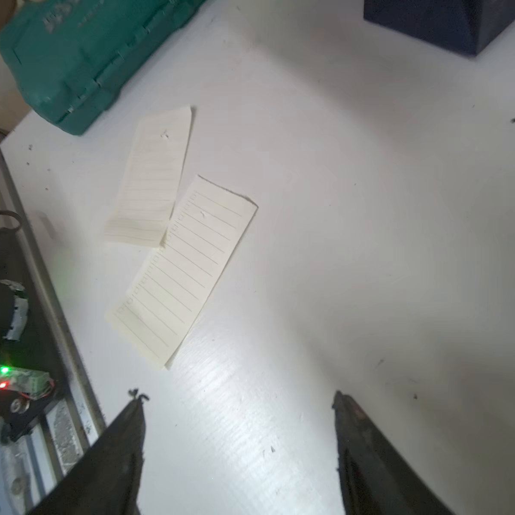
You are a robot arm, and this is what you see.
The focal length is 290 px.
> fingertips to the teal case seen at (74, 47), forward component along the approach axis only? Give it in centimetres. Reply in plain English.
The teal case seen at (74, 47) lies ahead of the gripper tips, along the gripper axis, by 29.9 centimeters.
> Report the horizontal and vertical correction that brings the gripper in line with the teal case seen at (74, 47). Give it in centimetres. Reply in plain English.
To line the gripper up with the teal case seen at (74, 47), it should move 17.3 centimeters to the left and 13.2 centimeters up.
